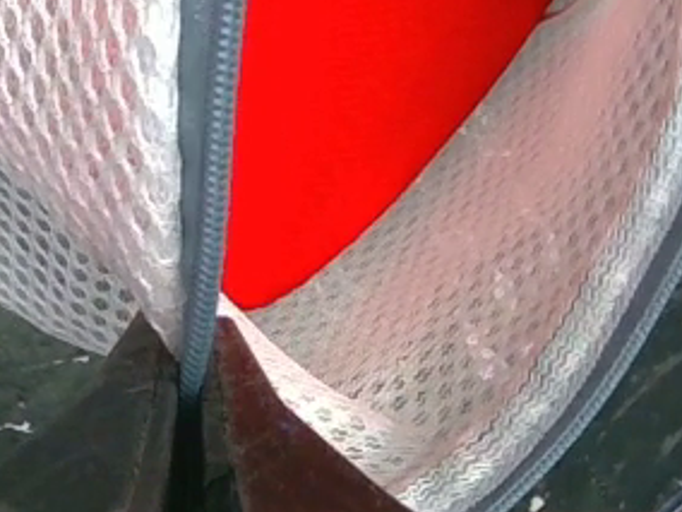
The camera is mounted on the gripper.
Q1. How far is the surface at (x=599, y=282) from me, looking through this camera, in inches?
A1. about 6.8 inches

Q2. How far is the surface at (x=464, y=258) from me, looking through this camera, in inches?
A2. about 7.2 inches

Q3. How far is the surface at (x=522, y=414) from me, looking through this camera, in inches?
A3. about 6.4 inches

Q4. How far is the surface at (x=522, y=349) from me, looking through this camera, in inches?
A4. about 6.7 inches

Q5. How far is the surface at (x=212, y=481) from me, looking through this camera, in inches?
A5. about 3.4 inches

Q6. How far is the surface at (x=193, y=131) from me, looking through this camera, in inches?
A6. about 4.3 inches

